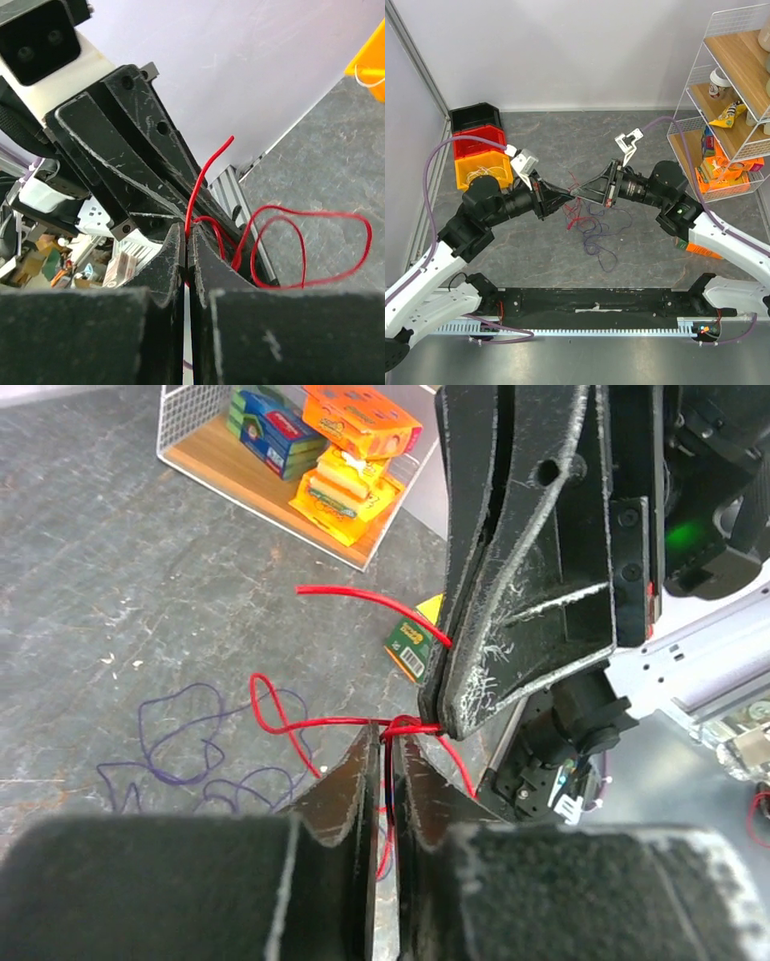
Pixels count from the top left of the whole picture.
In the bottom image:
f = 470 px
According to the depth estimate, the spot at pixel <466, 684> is 12.3 cm from the camera.
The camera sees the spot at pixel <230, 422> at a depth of 66.2 cm.
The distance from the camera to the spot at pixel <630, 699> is 46.7 cm.
